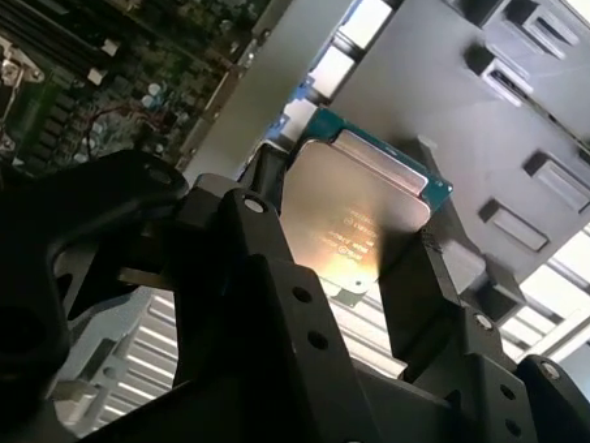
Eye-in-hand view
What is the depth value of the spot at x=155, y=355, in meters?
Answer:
It's about 0.480 meters away.
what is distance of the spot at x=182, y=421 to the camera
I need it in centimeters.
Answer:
That's 6.8 centimeters.
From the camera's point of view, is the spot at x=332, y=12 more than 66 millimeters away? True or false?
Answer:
True
